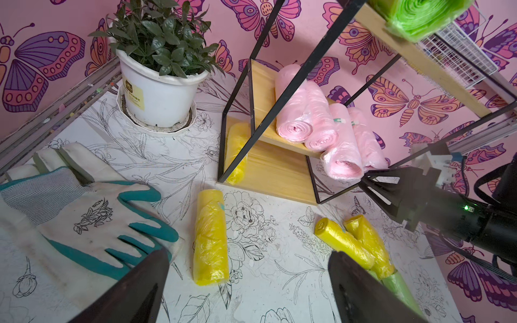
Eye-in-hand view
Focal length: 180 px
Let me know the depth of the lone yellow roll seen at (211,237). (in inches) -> The camera is 11.4 in from the lone yellow roll seen at (211,237).
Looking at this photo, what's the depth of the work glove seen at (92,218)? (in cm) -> Depth: 25.2 cm.
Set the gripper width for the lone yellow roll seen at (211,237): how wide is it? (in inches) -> 2.0 in or so.
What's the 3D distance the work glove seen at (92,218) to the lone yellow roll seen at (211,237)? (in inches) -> The distance is about 6.6 in.
